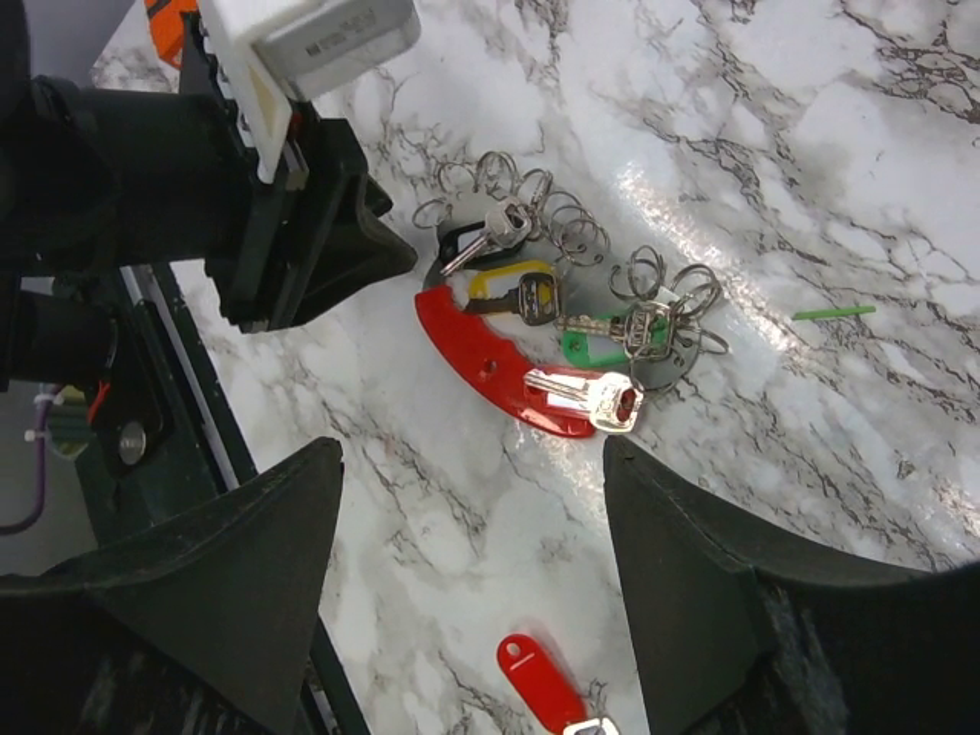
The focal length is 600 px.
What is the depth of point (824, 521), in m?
0.223
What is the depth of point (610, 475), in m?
0.139
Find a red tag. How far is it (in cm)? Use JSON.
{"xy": [525, 662], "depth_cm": 26.1}
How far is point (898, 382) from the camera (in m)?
0.217
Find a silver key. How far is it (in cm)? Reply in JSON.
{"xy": [509, 222], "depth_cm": 29.2}
